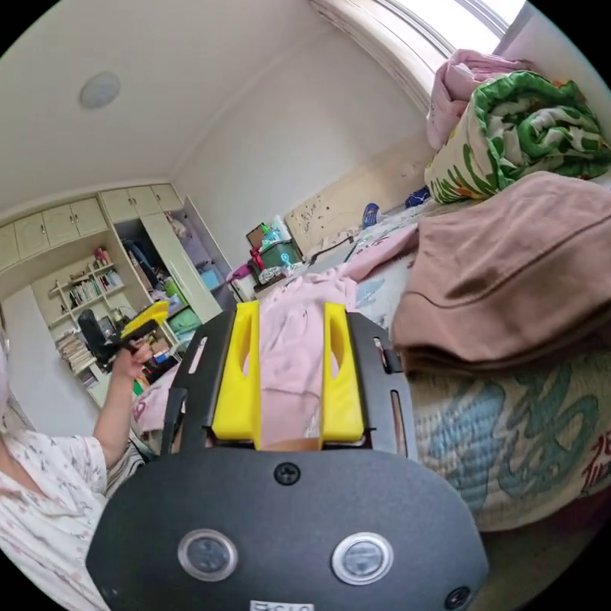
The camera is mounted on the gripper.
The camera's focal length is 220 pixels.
Q: Where along the depth axis is pixel (372, 261), counting from the camera? Tell me briefly.
A: Measured from the camera, pixel (372, 261) is 2.8 ft away.
Q: How far does pixel (464, 392) lie from the point of view of this shot? Tell me briefly.
A: Measured from the camera, pixel (464, 392) is 0.7 ft away.
Q: How far back from the lens is pixel (107, 283)? Tell me briefly.
A: The photo places pixel (107, 283) at a depth of 10.7 ft.
Q: Please report the distance between the lens and pixel (383, 149). Tell me briefly.
A: By my estimate, pixel (383, 149) is 9.6 ft from the camera.
Q: How much distance separates the camera from pixel (470, 252)? Tell me briefly.
A: Pixel (470, 252) lies at roughly 1.2 ft from the camera.
